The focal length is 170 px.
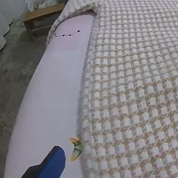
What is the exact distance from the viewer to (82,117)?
0.214 metres

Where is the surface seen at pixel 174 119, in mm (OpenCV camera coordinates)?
(91, 33, 169)

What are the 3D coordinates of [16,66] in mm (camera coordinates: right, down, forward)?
(-501, -150, 1111)

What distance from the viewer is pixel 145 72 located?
21.1 centimetres

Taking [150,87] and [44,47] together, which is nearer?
[150,87]

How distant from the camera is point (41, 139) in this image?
0.220 metres

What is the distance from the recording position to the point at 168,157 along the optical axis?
6.14 inches

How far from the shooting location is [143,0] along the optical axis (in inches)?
13.18

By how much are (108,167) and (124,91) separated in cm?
8.9

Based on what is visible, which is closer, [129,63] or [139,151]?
[139,151]

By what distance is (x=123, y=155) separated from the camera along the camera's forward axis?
168mm

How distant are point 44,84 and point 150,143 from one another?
0.180m

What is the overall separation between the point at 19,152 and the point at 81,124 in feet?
0.331

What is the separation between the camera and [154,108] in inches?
7.16

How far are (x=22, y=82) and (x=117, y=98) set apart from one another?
92.2cm

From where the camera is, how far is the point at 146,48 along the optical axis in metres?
0.246

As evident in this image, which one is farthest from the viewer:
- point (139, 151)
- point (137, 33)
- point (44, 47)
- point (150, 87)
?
point (44, 47)
